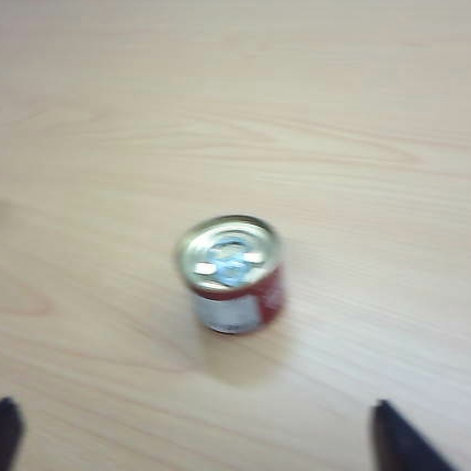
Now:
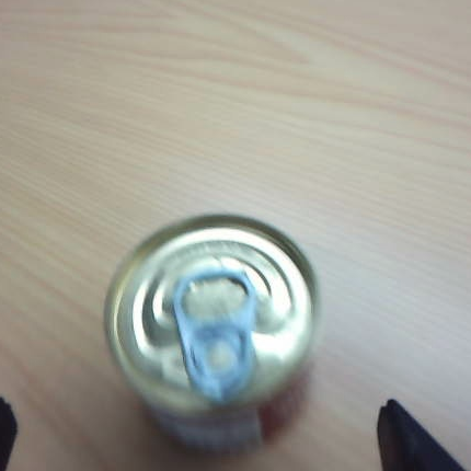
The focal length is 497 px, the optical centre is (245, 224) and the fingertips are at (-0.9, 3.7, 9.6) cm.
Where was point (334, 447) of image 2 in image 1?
[300, 324]
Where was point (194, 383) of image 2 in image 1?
[220, 280]
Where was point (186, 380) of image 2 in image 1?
[216, 280]
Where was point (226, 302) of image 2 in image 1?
[233, 251]
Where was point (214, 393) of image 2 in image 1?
[229, 283]
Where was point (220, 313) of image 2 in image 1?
[231, 256]
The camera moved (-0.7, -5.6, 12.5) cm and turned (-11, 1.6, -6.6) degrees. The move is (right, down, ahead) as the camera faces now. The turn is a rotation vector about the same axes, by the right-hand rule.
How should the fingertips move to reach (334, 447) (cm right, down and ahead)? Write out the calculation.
In image 1: (300, 324)
Lens distortion: small
Without the rotation = (300, 324) rotated by (11, -1.6, 6.6) degrees = (279, 232)
Shift in y = 232 - 447 = -215 px
Pixels from centre = 232 - 224 = 8 px
Depth = (focal length * move down - pixels from centre * move ahead) / shift = (497 * (-5.6) - 8 * 12.5) / (-215) = (-2783.2 - 100) / (-215) = -2883.2 / (-215) = 13.4 cm
Right of the camera = (x - centre x) * depth / focal length = (334 - 245) * 13.4 / 497 = 2.4 cm
Down from the camera = (y - centre y) * depth / focal length = (447 - 224) * 13.4 / 497 = 6.0 cm
From the fingertips = (right, down, depth) - fingertips = (2.4, 6.0, 13.4) - (-0.9, 3.7, 9.6) = (3.3, 2.3, 3.8) cm
Between the fingers? no
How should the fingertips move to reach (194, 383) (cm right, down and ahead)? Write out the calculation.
In image 1: (220, 280)
Lens distortion: small
Without the rotation = (220, 280) rotated by (11, -1.6, 6.6) degrees = (205, 180)
Shift in y = 180 - 383 = -203 px
Pixels from centre = 180 - 224 = -44 px
Depth = (focal length * move down - pixels from centre * move ahead) / shift = (497 * (-5.6) - (-44) * 12.5) / (-203) = (-2783.2 - (-550)) / (-203) = -2233.2 / (-203) = 11.0 cm
Right of the camera = (x - centre x) * depth / focal length = (194 - 245) * 11.0 / 497 = -1.1 cm
Down from the camera = (y - centre y) * depth / focal length = (383 - 224) * 11.0 / 497 = 3.5 cm
From the fingertips = (right, down, depth) - fingertips = (-1.1, 3.5, 11.0) - (-0.9, 3.7, 9.6) = (-0.2, -0.2, 1.4) cm
Between the fingers? maybe
